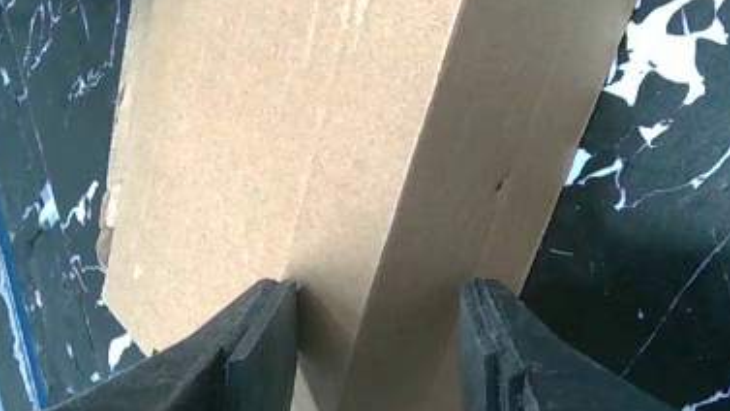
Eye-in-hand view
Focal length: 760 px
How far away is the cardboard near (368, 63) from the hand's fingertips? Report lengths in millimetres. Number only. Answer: 46
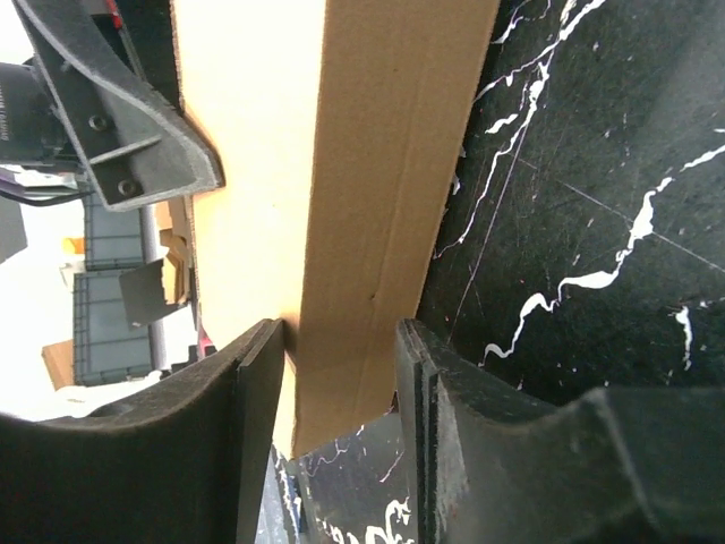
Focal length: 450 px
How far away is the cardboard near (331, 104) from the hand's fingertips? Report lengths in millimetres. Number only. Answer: 73
